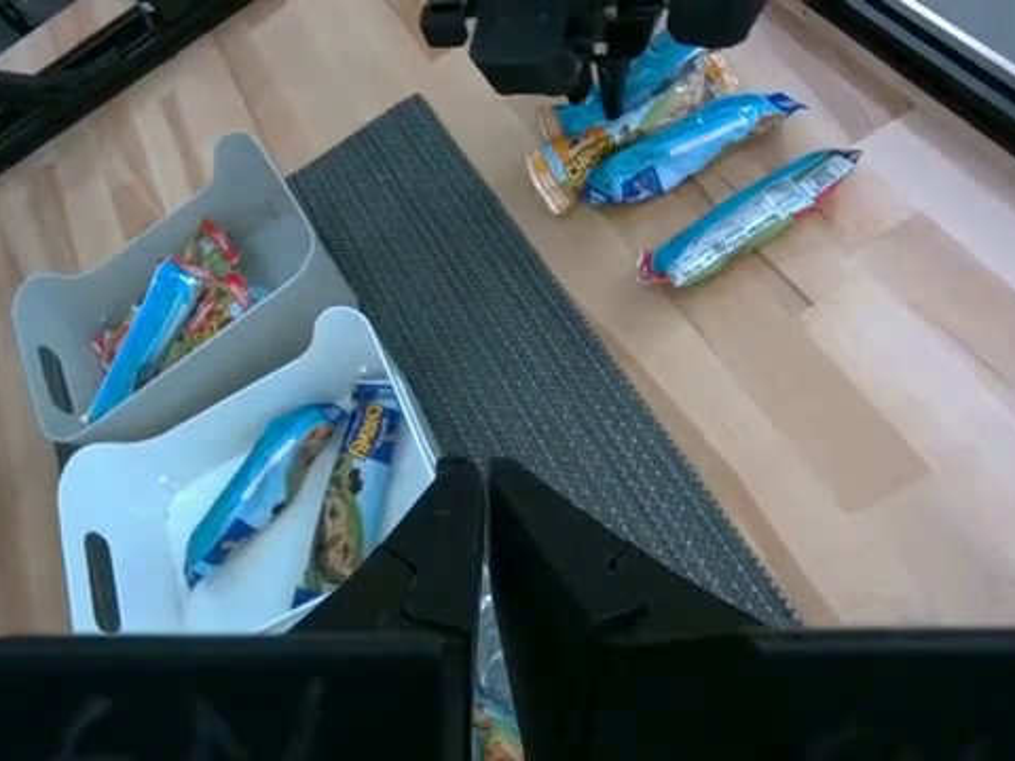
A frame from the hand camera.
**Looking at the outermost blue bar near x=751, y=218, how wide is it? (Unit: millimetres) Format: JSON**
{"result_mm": 30}

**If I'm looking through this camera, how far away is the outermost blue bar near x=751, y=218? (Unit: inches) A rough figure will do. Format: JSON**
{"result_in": 14}

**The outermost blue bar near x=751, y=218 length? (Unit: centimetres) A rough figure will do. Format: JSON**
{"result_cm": 12}

